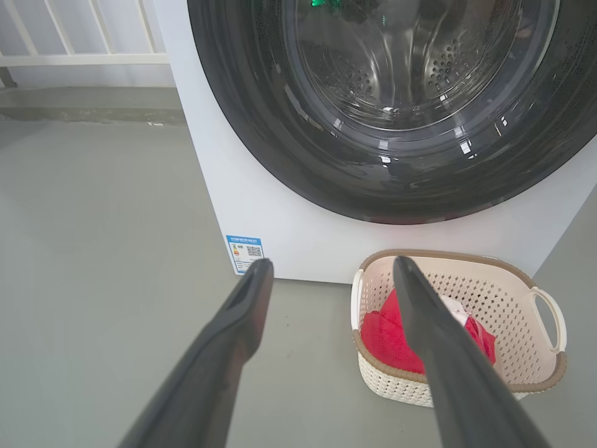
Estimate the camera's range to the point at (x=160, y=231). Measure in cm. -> The camera is 73.8 cm from the point at (x=160, y=231).
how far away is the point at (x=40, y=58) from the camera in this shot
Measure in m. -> I'd say 1.211 m.
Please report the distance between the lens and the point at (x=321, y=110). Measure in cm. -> Approximately 41.3 cm.
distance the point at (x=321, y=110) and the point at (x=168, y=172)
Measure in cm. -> It comes to 64.3 cm.
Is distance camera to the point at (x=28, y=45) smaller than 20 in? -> no
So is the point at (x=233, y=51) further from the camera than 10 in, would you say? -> yes
